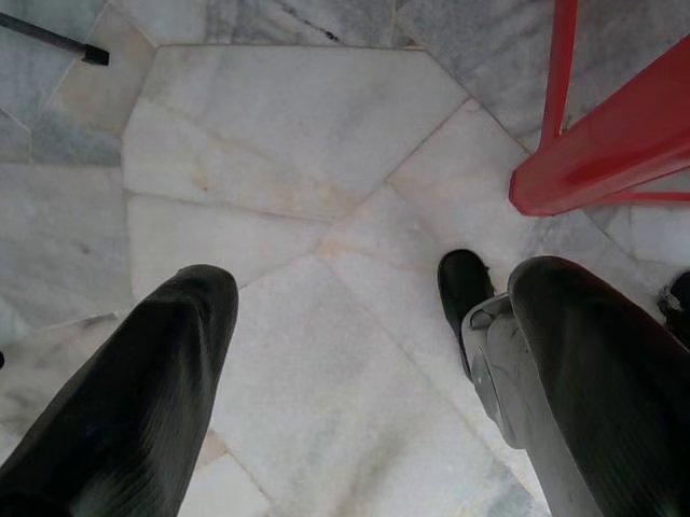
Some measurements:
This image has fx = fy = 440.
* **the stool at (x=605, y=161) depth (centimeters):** 37.6
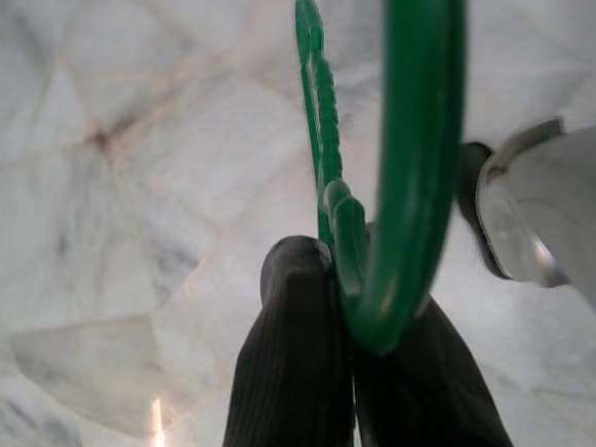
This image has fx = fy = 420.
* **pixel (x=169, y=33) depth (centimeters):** 63.5
